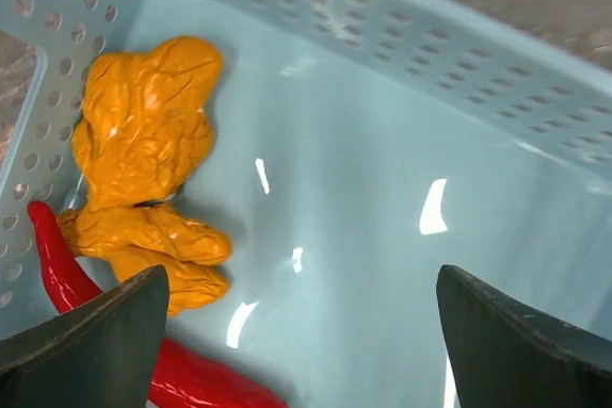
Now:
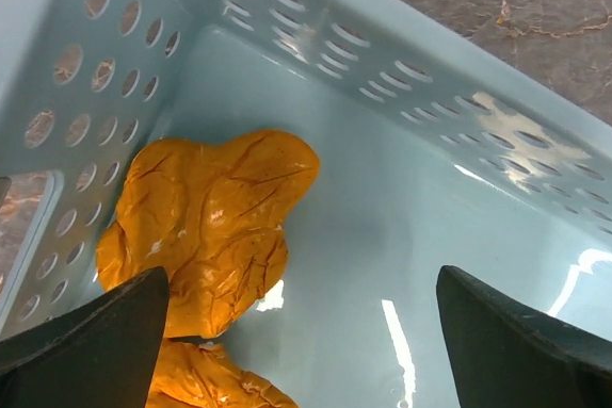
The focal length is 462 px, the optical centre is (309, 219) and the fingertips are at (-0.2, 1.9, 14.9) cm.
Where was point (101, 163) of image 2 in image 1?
[77, 61]
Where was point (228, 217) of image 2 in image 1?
[160, 102]
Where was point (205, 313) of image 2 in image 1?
[154, 178]
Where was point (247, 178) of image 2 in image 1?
[170, 71]
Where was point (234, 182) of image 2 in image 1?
[160, 75]
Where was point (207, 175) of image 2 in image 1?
[141, 71]
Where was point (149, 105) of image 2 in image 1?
[112, 29]
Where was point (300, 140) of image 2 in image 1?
[205, 41]
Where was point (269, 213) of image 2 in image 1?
[189, 97]
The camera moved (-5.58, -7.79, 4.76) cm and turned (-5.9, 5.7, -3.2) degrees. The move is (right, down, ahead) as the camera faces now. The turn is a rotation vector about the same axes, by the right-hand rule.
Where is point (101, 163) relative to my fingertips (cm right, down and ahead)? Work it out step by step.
Same point in image 1: (77, 61)
Lens distortion: small
Corrected for the turn = (77, 61) rotated by (5.9, -5.7, 3.2) degrees = (16, -21)
Parallax in y = -21 - 163 = -184 px
Pixels from centre = -21 - 219 = -240 px
Depth = (focal length × move down - pixels from centre × move ahead) / parallax = (462 × (-7.79) - (-240) × 4.76) / (-184) = (-3598.98 - (-1142.4)) / (-184) = -2456.58 / (-184) = 13.4 cm
Right of the camera = (x - centre x) × depth / focal length = (101 - 309) × 13.4 / 462 = -6.0 cm
Down from the camera = (y - centre y) × depth / focal length = (163 - 219) × 13.4 / 462 = -1.6 cm
Offset = (right, down, depth) - fingertips = (-6.0, -1.6, 13.4) - (-0.2, 1.9, 14.9) = (-5.8, -3.5, -1.5) cm
Is that point where the fingertips would close? no
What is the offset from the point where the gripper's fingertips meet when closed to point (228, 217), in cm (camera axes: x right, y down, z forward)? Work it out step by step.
Same point in image 1: (160, 102)
Lens distortion: small
Corrected for the turn = (160, 102) rotated by (5.9, -5.7, 3.2) degrees = (110, 34)
Parallax in y = 34 - 217 = -183 px
Pixels from centre = 34 - 219 = -185 px
Depth = (focal length × move down - pixels from centre × move ahead) / parallax = (462 × (-7.79) - (-185) × 4.76) / (-183) = (-3598.98 - (-880.6)) / (-183) = -2718.38 / (-183) = 14.9 cm
Right of the camera = (x - centre x) × depth / focal length = (228 - 309) × 14.9 / 462 = -2.6 cm
Down from the camera = (y - centre y) × depth / focal length = (217 - 219) × 14.9 / 462 = -0.1 cm
Offset = (right, down, depth) - fingertips = (-2.6, -0.1, 14.9) - (-0.2, 1.9, 14.9) = (-2.4, -2.0, 0.0) cm
Is that point where the fingertips would close? maybe
